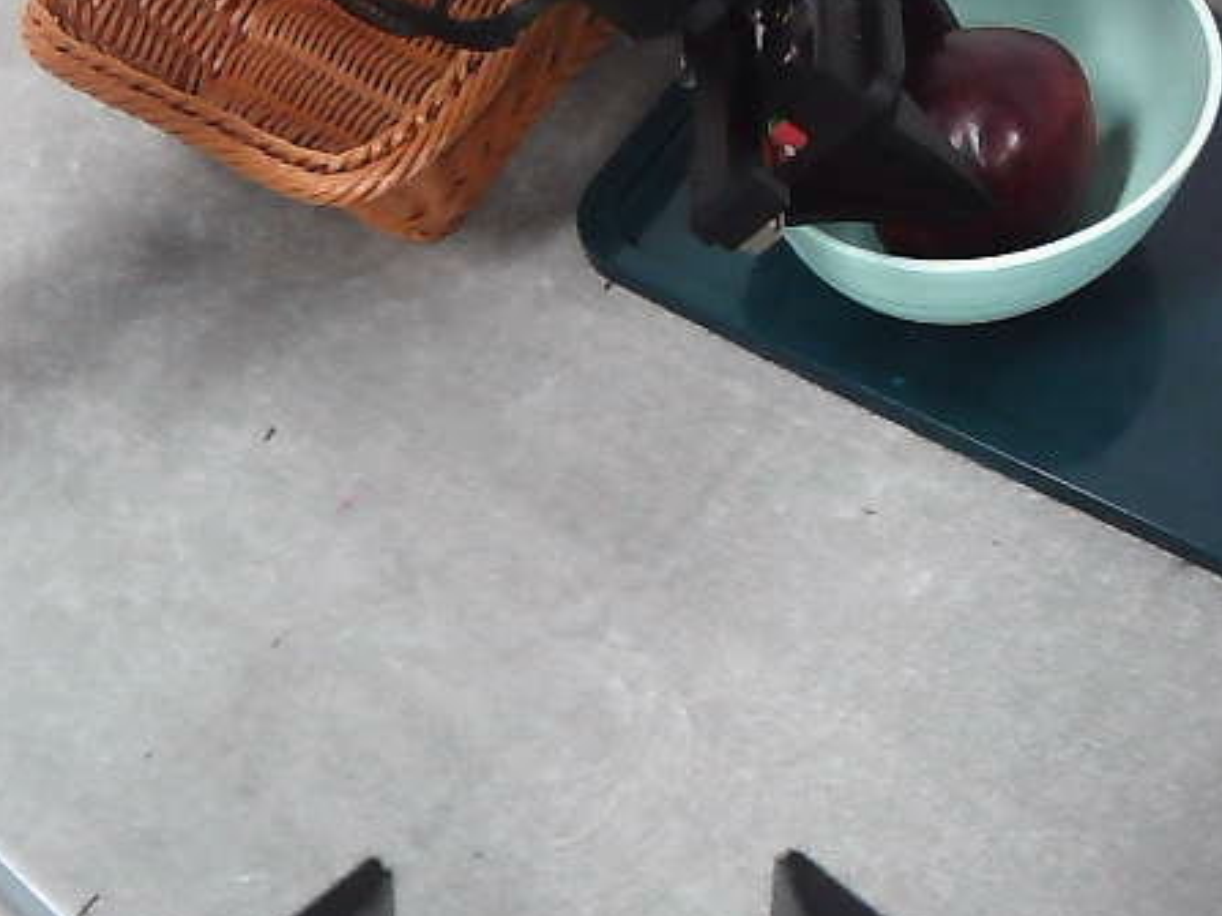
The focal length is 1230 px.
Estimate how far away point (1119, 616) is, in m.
0.315
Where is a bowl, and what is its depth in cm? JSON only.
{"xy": [1116, 4], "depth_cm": 33.3}
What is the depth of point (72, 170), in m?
0.489
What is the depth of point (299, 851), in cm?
34.7
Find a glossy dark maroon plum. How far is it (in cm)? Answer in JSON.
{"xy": [1007, 91], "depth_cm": 31.3}
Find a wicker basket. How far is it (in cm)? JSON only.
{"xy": [217, 45], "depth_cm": 47.5}
